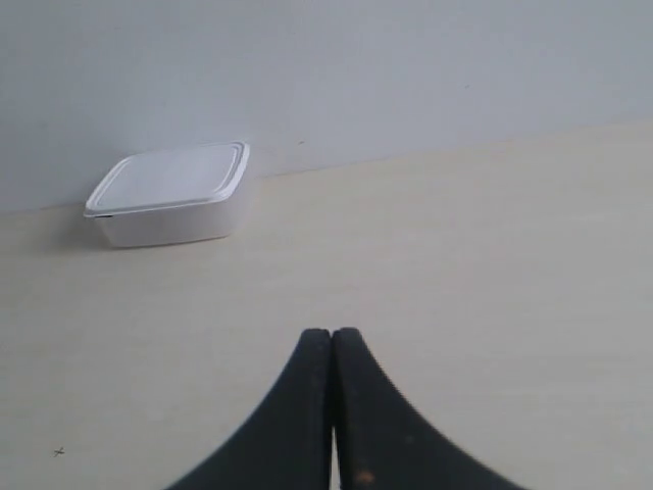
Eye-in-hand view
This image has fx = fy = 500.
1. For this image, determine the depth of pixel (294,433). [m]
Around 0.074 metres.
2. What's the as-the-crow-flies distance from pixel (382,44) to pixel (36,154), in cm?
Around 49.3 centimetres.
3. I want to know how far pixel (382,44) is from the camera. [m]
Around 0.572 metres.
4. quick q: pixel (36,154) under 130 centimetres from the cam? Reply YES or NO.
YES.
